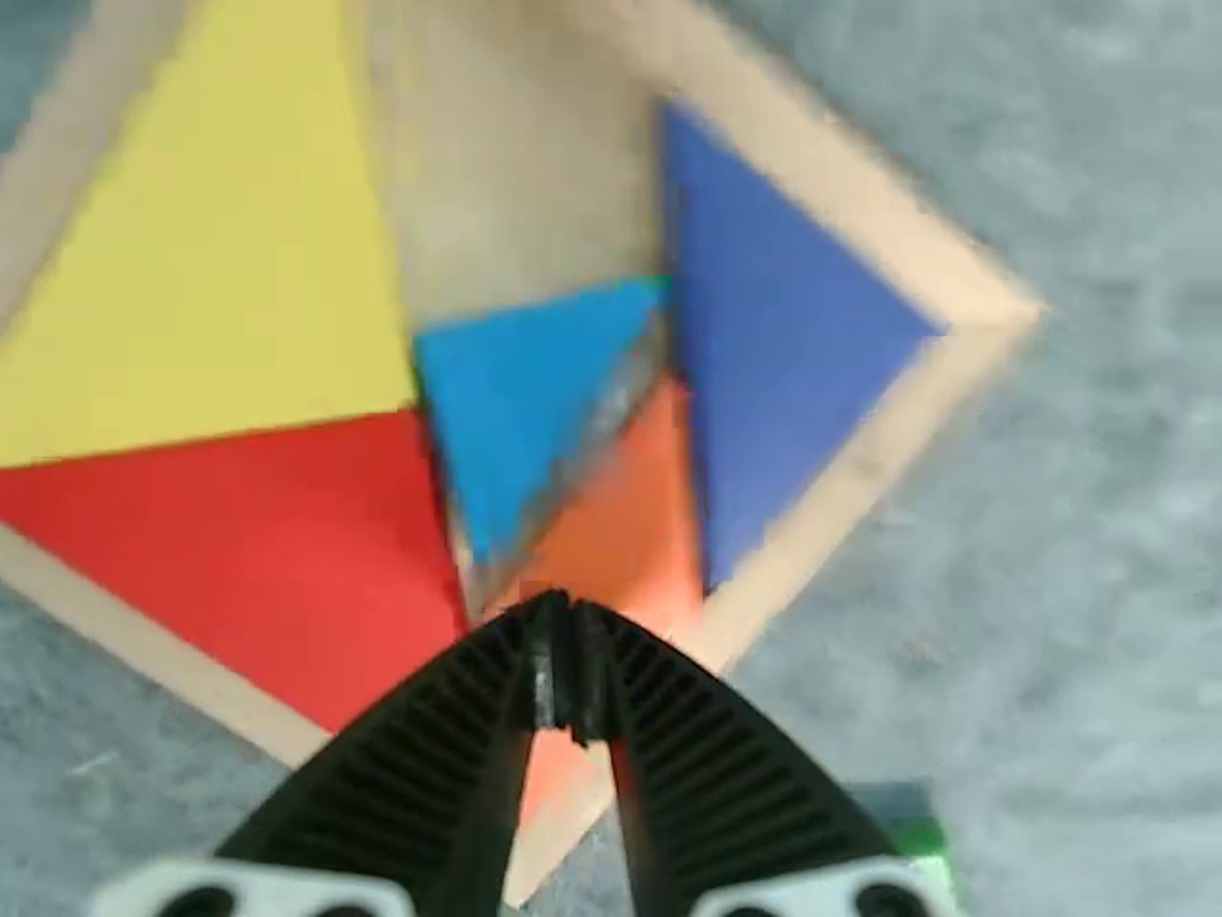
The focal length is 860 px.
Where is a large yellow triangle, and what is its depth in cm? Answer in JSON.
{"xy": [214, 297], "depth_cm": 11.8}
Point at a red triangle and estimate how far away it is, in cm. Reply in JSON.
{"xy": [287, 549], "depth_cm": 12.7}
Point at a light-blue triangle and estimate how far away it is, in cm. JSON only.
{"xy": [516, 377], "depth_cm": 12.7}
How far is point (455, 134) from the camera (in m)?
0.120
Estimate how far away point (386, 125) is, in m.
0.119
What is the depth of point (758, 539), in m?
0.133
